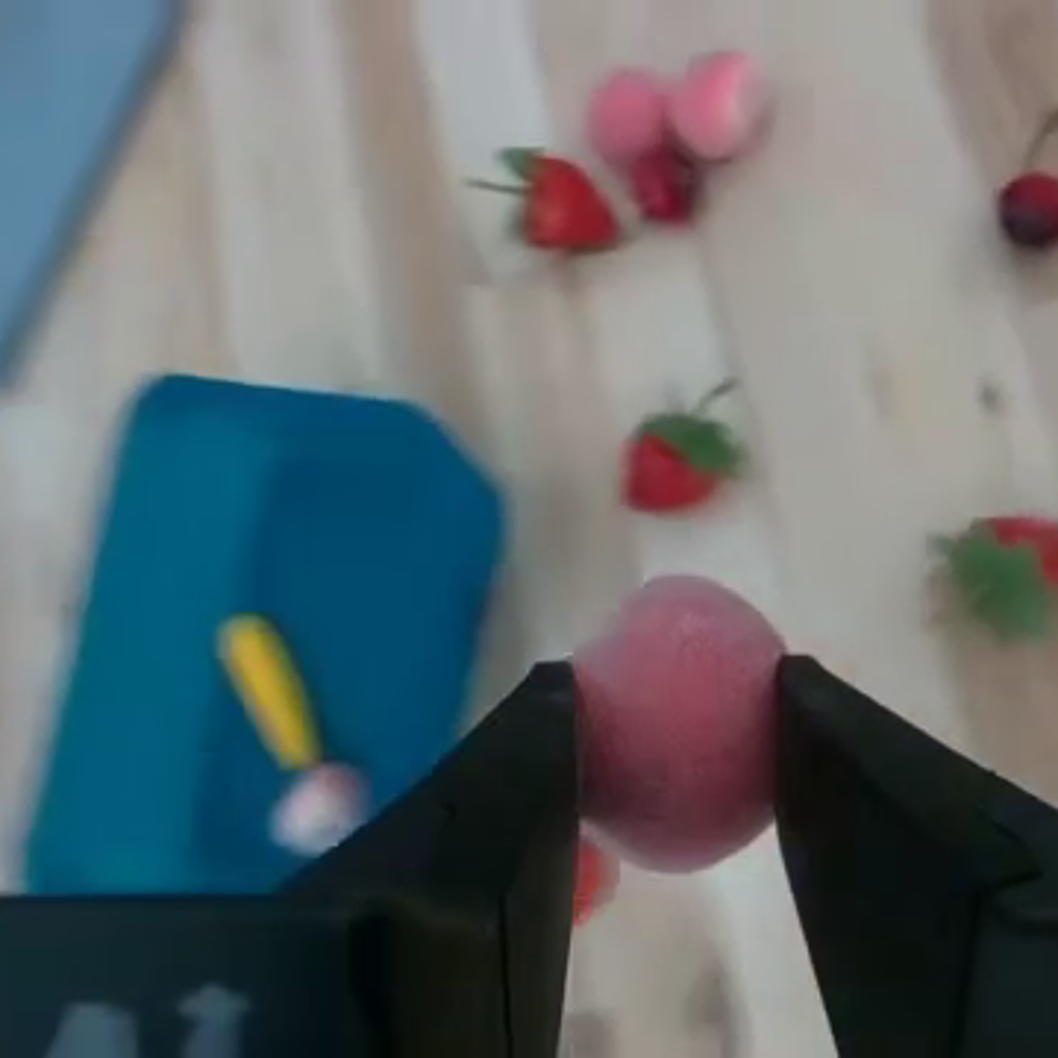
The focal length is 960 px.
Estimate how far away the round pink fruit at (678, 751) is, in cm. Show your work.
True size ≈ 3.2 cm
Endpoints: (678, 577), (678, 871)
Size in the image = 871 - 577 = 294 px
Depth = focal length · true size / size in the image = 960 · 3.2 / 294 = 10.4 cm
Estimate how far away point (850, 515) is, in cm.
30.8
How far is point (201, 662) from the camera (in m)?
0.377
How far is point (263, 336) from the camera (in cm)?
39.4
